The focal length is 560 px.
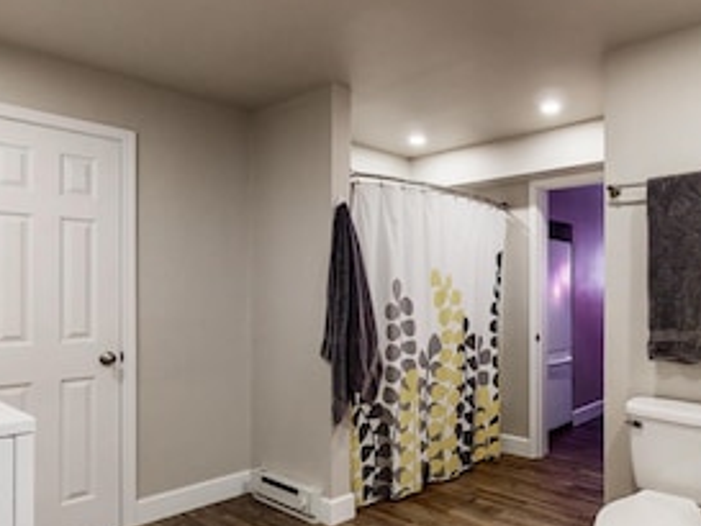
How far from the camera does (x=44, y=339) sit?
118 inches

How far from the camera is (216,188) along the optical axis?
3476 millimetres

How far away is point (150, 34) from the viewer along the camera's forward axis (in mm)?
2723

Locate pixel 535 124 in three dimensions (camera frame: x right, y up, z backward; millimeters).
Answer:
(1201, 871, -3417)

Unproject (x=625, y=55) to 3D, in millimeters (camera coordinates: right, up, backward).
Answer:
(1190, 891, -2243)

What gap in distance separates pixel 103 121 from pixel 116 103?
4.5 inches

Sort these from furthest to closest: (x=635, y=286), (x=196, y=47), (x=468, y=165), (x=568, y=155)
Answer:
(x=468, y=165)
(x=568, y=155)
(x=196, y=47)
(x=635, y=286)

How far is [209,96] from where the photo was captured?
3430mm

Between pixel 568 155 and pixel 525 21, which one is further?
pixel 568 155

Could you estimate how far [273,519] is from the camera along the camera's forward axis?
3.02 metres

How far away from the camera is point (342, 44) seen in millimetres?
2622

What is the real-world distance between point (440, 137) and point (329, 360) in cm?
180

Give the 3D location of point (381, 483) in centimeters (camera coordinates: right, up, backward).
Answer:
(21, -124, -311)

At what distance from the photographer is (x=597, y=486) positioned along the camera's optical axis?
306cm

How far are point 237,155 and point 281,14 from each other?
49.2 inches

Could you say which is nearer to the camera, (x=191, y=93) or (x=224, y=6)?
(x=224, y=6)

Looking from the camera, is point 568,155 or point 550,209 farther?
point 550,209

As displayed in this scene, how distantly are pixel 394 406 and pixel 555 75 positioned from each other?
6.46 ft

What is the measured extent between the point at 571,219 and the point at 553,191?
2.23ft

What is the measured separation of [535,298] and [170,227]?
2319 mm

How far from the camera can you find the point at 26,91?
3019 millimetres

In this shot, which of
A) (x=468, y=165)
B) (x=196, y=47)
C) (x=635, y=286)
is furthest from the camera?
(x=468, y=165)

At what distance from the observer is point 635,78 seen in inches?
86.4
